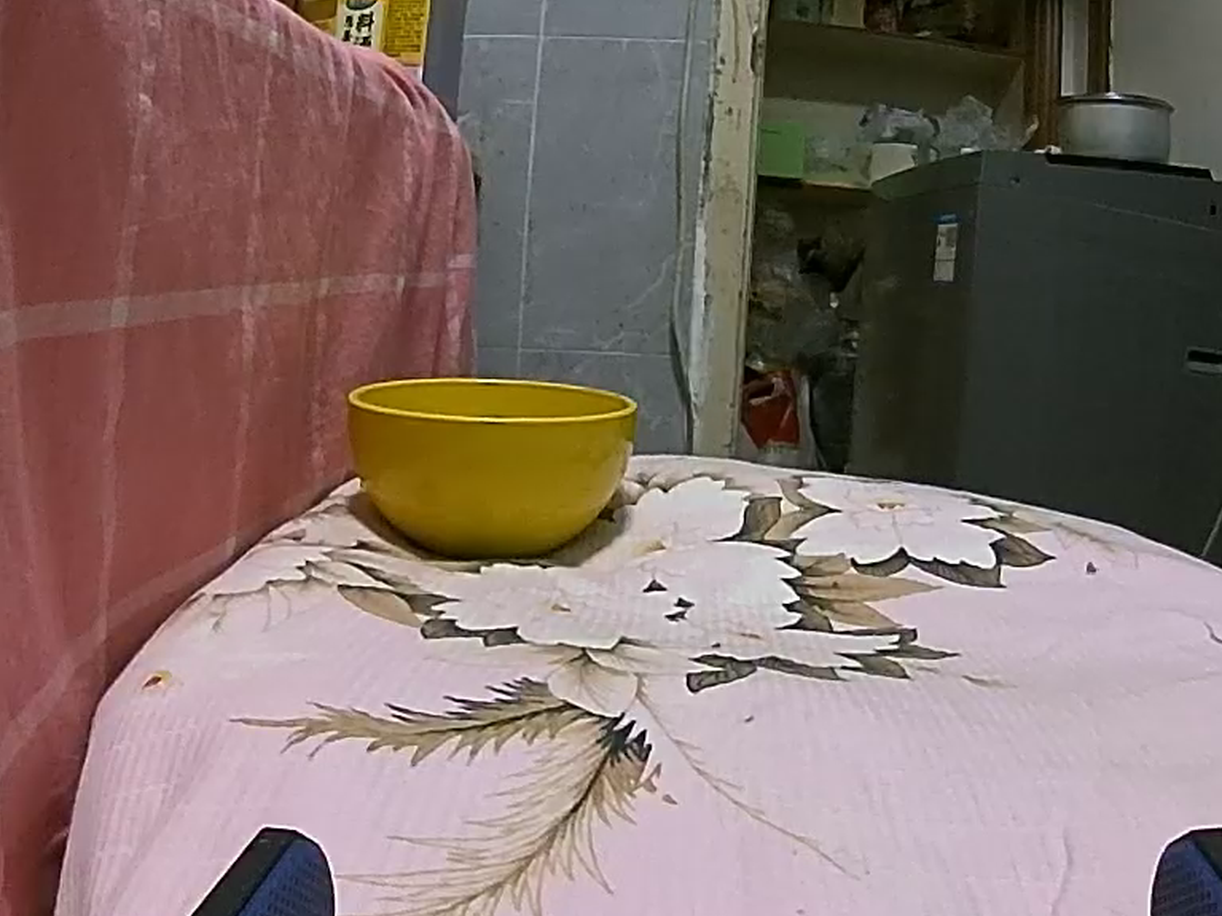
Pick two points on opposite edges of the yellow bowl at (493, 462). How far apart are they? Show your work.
Real size ≈ 12.4 cm
Edge pixels: (354, 468), (626, 468)
Size in pixels = 626 − 354 = 272 px
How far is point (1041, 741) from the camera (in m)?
0.265
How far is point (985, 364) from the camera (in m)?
1.272
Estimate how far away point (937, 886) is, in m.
0.199
